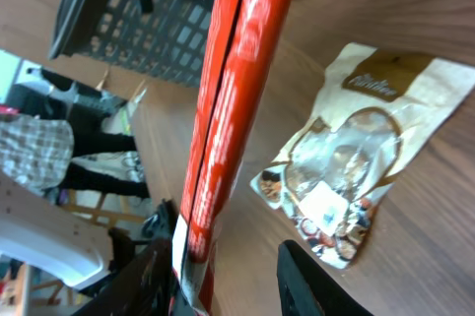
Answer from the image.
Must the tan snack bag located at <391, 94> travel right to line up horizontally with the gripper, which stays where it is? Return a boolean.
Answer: false
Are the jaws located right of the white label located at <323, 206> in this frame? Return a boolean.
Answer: false
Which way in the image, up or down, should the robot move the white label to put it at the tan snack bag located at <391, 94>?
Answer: up
